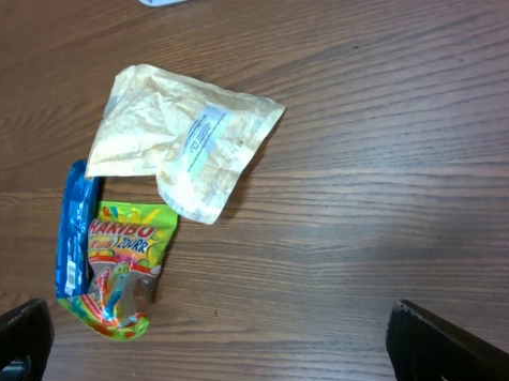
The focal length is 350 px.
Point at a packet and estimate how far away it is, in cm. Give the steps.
Location: (183, 132)
Edge pixels: (163, 198), (203, 83)
Size in pixels = √((203 - 163)² + (198 - 83)²) = 122 px
True size ≈ 13.6 cm
Distance from the camera = focal length × true size / size in pixels = 350 × 13.6 / 122 = 39.0 cm
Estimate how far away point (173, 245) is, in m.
0.42
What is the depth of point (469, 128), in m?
0.28
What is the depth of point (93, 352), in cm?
47.5
